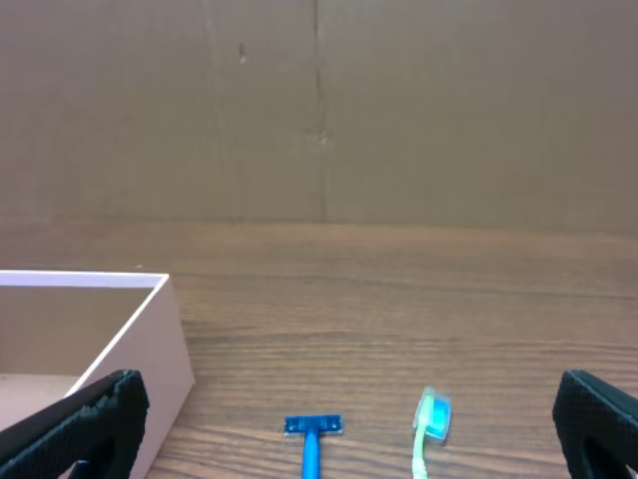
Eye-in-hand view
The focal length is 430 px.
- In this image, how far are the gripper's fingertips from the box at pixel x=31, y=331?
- Around 357 mm, I'd say.
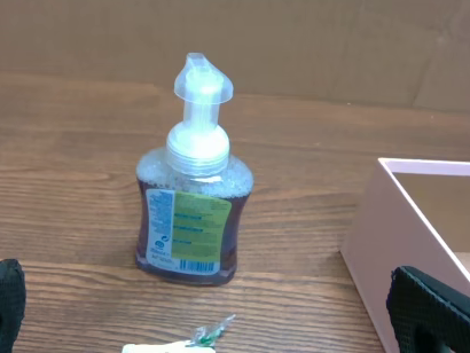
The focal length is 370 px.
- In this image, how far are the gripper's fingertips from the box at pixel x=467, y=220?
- Around 338 mm, I'd say.
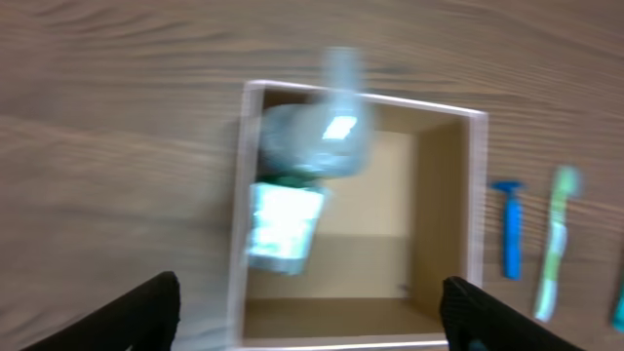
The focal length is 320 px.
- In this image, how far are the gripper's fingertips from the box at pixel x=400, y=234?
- Around 270 mm, I'd say.
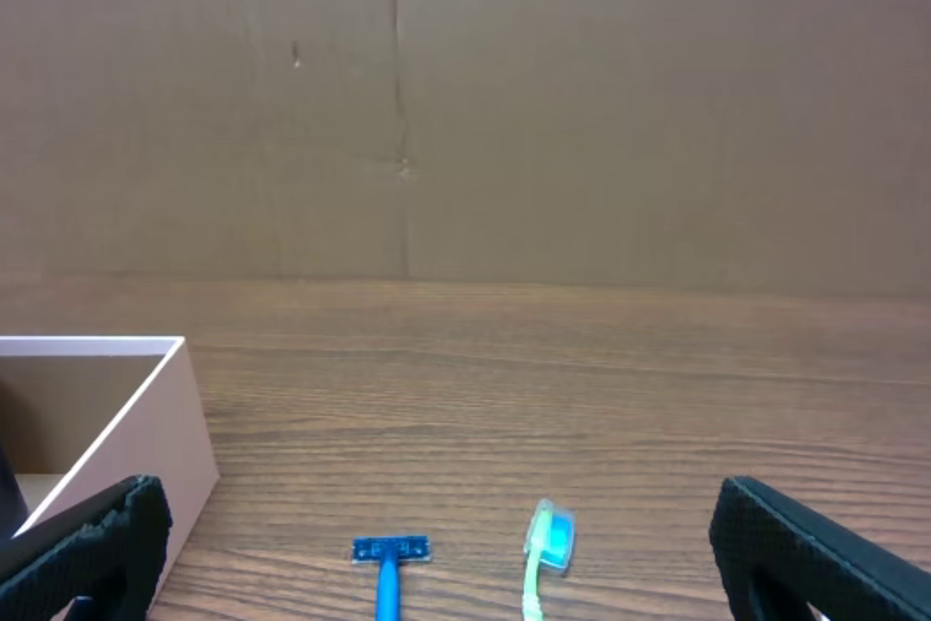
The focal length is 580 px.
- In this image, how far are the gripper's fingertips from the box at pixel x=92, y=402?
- Around 317 mm, I'd say.
